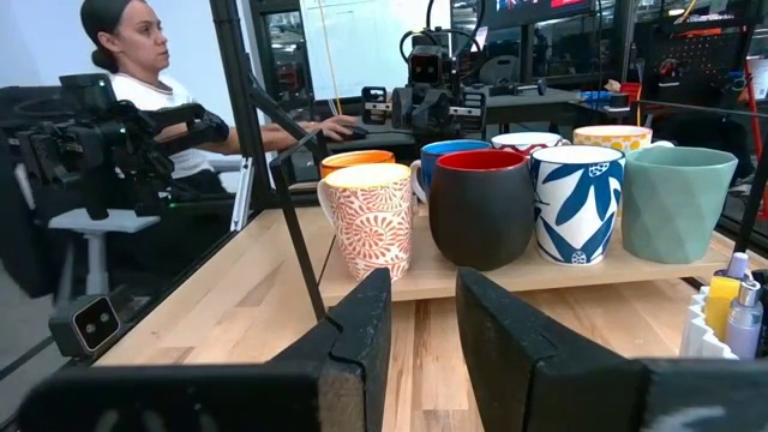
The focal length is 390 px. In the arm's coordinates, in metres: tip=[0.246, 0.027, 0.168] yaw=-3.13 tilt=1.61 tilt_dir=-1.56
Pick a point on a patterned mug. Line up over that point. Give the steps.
Patterned mug: pixel (364, 191)
Where the gripper would land: below the image
Offset right in the image ≈ -0.036 m
Offset up in the image ≈ 0.230 m
Image right, in the arm's axes = (cos(yaw), sin(yaw)) = (cos(-3.13), sin(-3.13)) = (-1.000, -0.012)
Image up, in the arm's axes = (-sin(yaw), cos(yaw)) = (0.012, -1.000)
Move = offset right × image right + offset up × image up = -0.036 × (-1.000, -0.012) + 0.230 × (0.012, -1.000) = (0.039, -0.230) m
Goal = tip + move = (0.246, 0.027) + (0.039, -0.230) = (0.285, -0.203) m
Length of the move = √(0.039² + (-0.230)²) = 0.233 m
Lined up to begin with (within 0.02 m)? 0.233 ≥ 0.02, so no
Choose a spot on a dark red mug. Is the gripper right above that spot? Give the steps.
Dark red mug: pixel (481, 193)
Where the gripper would land: below the image
Offset right in the image ≈ 0.067 m
Offset up in the image ≈ 0.236 m
Image right, in the arm's axes = (cos(yaw), sin(yaw)) = (cos(-3.13), sin(-3.13)) = (-1.000, -0.012)
Image up, in the arm's axes = (-sin(yaw), cos(yaw)) = (0.012, -1.000)
Move = offset right × image right + offset up × image up = 0.067 × (-1.000, -0.012) + 0.236 × (0.012, -1.000) = (-0.064, -0.237) m
Goal = tip + move = (0.246, 0.027) + (-0.064, -0.237) = (0.182, -0.210) m
Length of the move = √((-0.064)² + (-0.237)²) = 0.245 m
Lined up (within 0.02 m)? 0.245 ≥ 0.02, so no
